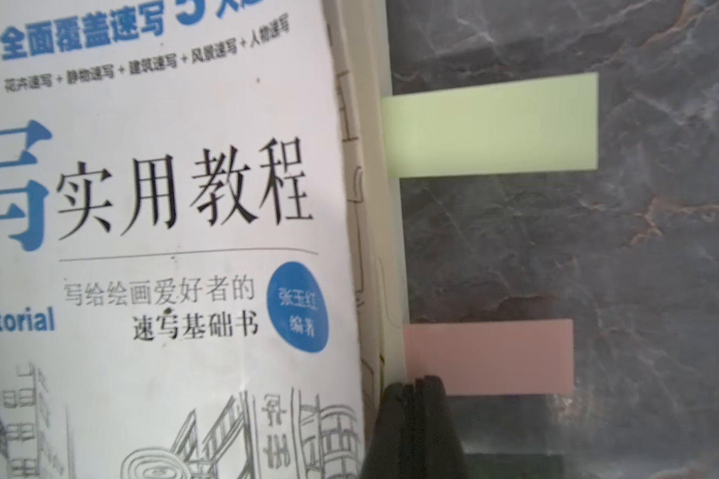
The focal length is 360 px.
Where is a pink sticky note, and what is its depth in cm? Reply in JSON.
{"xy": [491, 356], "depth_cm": 10.0}
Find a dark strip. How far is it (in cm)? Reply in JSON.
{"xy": [519, 477], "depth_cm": 10.8}
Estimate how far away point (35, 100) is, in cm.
11.1
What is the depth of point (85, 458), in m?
0.109
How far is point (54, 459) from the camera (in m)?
0.110
